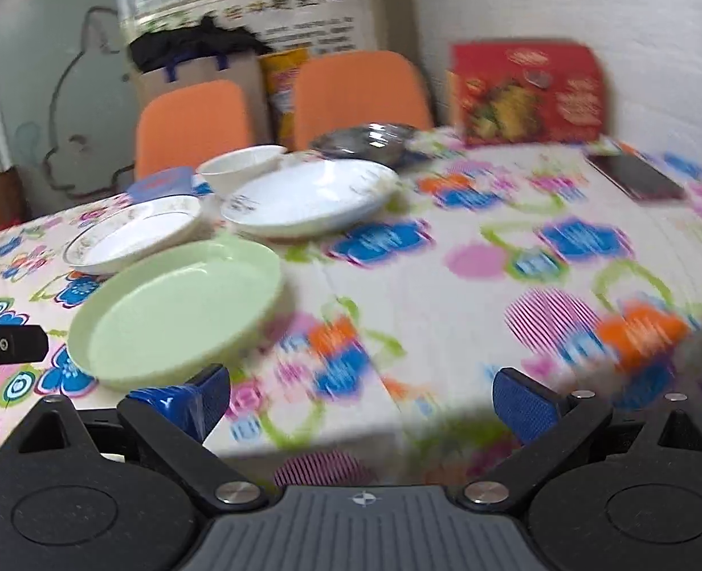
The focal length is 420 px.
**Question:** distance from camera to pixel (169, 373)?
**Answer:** 23.3cm

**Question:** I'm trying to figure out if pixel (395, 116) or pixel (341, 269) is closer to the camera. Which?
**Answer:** pixel (341, 269)

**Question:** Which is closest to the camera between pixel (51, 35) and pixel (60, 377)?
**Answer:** pixel (60, 377)

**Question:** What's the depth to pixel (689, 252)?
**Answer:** 27.4cm

